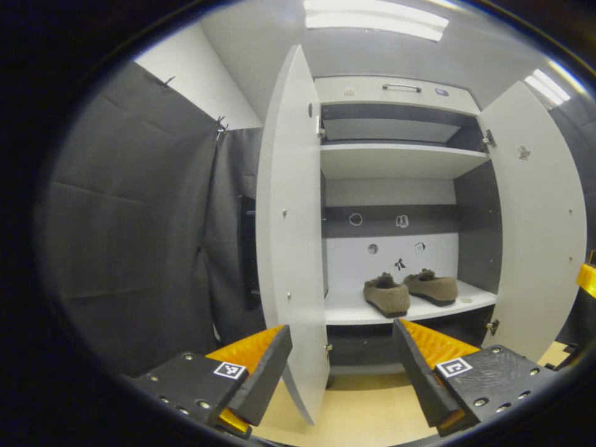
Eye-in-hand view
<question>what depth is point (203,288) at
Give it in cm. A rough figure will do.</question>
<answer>105</answer>
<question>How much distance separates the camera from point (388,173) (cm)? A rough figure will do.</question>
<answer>63</answer>
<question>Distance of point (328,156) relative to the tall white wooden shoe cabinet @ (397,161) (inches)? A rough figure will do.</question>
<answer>8</answer>
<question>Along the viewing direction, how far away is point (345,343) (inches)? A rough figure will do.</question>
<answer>22</answer>
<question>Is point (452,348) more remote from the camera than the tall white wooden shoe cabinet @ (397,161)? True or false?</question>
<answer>False</answer>
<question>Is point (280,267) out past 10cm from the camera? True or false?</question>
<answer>True</answer>
